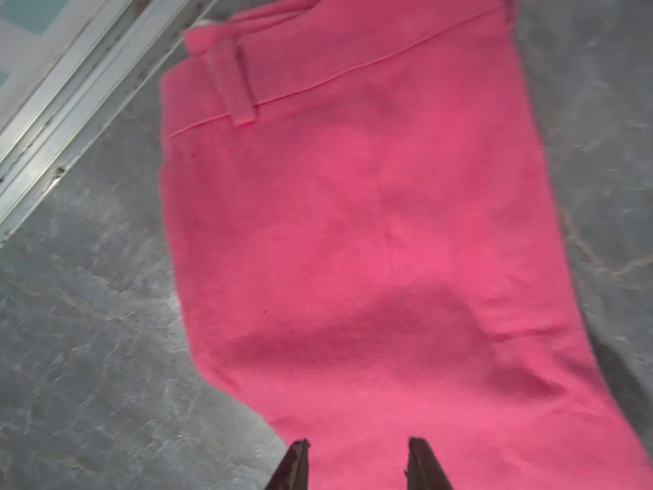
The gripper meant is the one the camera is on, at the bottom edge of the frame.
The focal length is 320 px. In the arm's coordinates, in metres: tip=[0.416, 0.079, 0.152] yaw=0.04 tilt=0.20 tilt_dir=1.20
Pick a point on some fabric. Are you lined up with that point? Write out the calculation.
Fabric: at (376, 292)
Where the gripper would land: (343, 312)
Error right in the image ≈ 0.021 m
Error up in the image ≈ 0.010 m
Image right, in the arm's axes = (cos(yaw), sin(yaw)) = (cos(0.04), sin(0.04)) = (0.999, 0.040)
Image up, in the arm's axes = (-sin(yaw), cos(yaw)) = (-0.040, 0.999)
Move = error right × image right + error up × image up = 0.021 × (0.999, 0.040) + 0.010 × (-0.040, 0.999) = (0.021, 0.011) m
Goal = tip + move = (0.416, 0.079) + (0.021, 0.011) = (0.437, 0.090) m
Length of the move = √(0.021² + 0.011²) = 0.024 m
Lined up (within 0.02 m)? 0.024 ≥ 0.02, so no
